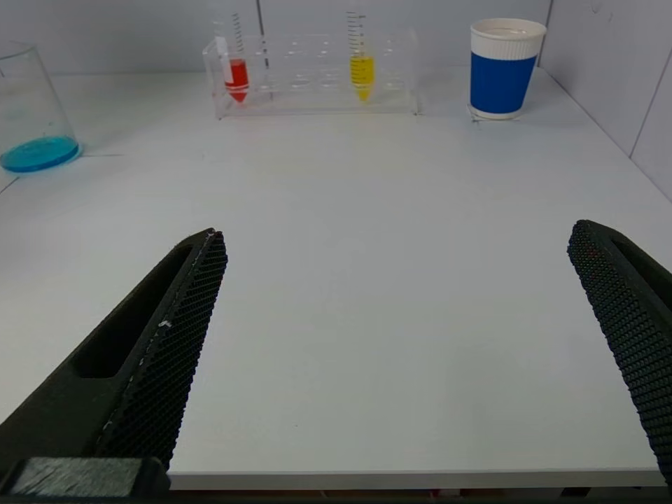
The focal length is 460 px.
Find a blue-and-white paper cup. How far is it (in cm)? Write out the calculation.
Pixel: (507, 39)
Opposite edges: (471, 68), (533, 69)
Apparent span = √((533 − 471)² + (69 − 68)²) = 62 px
True span ≈ 6.3 cm
Distance from the camera = focal length × true span / apparent span = 460 × 6.3 / 62 = 46.7 cm
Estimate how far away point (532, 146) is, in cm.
46.1
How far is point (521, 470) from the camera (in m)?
0.210
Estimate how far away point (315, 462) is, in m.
0.215
